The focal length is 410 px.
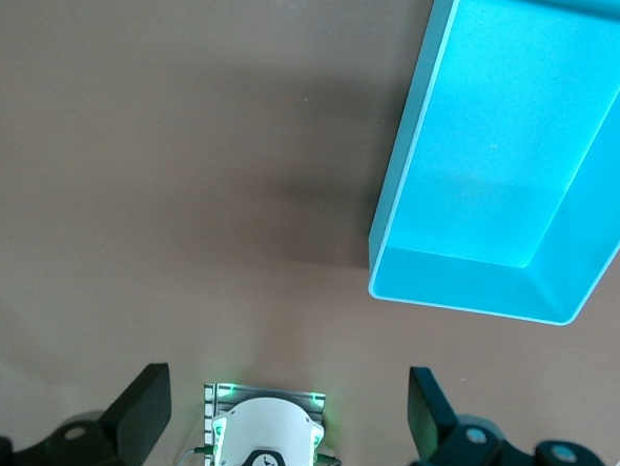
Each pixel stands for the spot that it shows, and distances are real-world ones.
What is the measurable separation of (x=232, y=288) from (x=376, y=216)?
225mm

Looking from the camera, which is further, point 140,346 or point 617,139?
point 140,346

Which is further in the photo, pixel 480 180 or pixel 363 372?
pixel 363 372

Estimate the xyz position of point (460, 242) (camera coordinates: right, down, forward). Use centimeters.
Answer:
(19.5, 1.2, 52.1)

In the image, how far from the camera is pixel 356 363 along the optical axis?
0.633 meters

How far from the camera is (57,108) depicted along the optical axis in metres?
0.448

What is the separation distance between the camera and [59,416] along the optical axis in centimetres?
70.9

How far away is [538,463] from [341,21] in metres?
0.404

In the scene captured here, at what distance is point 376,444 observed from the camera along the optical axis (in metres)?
0.733

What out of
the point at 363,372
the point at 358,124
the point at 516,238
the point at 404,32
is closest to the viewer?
the point at 404,32

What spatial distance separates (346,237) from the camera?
1.708 ft

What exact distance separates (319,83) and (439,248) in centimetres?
25.8

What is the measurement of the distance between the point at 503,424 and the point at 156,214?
26.28 inches

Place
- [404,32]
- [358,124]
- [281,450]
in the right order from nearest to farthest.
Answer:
[404,32] < [358,124] < [281,450]

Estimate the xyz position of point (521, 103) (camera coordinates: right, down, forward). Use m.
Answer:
(0.230, -0.141, 0.432)

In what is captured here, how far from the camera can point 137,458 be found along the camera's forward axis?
12.5 centimetres

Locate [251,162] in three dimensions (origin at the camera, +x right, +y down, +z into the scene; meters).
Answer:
(-0.068, -0.082, 0.474)

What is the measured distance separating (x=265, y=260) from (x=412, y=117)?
0.873 ft

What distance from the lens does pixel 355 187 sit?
48.7 cm

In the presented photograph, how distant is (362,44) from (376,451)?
684 mm

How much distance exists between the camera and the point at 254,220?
0.512m

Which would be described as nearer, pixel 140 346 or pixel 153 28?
pixel 153 28

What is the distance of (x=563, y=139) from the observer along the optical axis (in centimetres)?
45.1
